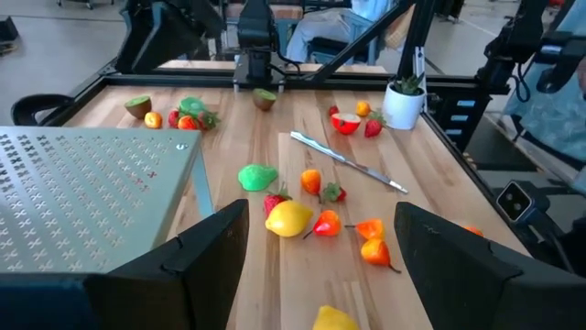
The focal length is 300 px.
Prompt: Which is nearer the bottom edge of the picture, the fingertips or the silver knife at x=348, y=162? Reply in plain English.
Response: The fingertips are closer to the bottom edge than the silver knife at x=348, y=162.

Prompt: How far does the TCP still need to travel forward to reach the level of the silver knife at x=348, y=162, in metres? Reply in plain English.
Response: To be level with the silver knife at x=348, y=162, the gripper must still advance 0.375 meters.

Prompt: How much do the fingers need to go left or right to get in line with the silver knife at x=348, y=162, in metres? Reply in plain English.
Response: The lateral move that lines the hand up with the silver knife at x=348, y=162 is 0.078 meters to the right.

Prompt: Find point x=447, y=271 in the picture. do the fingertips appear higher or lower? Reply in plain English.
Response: The fingertips are higher in the picture.

